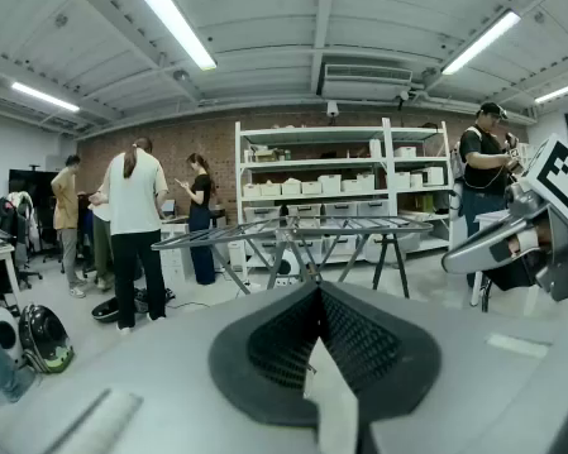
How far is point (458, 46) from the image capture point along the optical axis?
3.593ft

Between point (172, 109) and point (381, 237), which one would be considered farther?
point (172, 109)

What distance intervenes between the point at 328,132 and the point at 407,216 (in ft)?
5.459

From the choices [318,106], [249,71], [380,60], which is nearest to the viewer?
[380,60]

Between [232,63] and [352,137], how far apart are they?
201.5cm

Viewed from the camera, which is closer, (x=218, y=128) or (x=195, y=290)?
(x=195, y=290)

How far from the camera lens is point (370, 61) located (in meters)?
1.825

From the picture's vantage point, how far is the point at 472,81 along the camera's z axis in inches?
66.68

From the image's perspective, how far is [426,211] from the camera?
243.5 cm

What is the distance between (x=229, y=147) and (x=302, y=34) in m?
1.970

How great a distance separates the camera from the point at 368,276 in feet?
7.081

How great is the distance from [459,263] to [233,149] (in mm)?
3188

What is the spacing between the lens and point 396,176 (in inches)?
85.31

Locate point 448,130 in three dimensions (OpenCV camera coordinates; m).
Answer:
(3.053, -1.692, 2.451)

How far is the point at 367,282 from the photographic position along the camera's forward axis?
79.32 inches

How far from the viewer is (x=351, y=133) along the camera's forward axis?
2.228m

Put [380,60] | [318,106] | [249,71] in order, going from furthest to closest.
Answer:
[318,106] → [249,71] → [380,60]

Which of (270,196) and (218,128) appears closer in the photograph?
(270,196)

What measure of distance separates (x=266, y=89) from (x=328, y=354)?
139.35 inches

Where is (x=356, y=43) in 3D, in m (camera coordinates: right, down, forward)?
(0.816, -2.209, 1.539)

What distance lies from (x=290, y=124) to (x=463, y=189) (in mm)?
2536

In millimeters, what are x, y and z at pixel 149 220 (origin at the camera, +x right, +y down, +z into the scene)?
(-1016, -13, 1344)

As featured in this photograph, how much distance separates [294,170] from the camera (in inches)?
110.69
